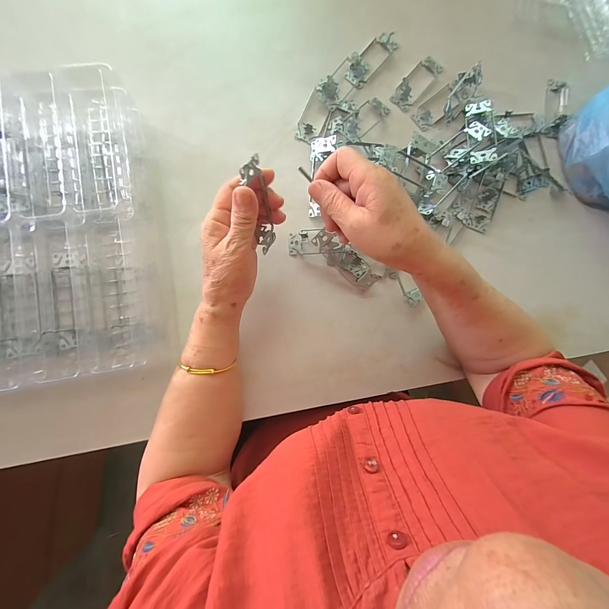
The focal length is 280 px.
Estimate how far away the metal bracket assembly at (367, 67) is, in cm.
43.1
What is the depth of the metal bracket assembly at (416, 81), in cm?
43.4
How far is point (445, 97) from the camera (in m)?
0.422
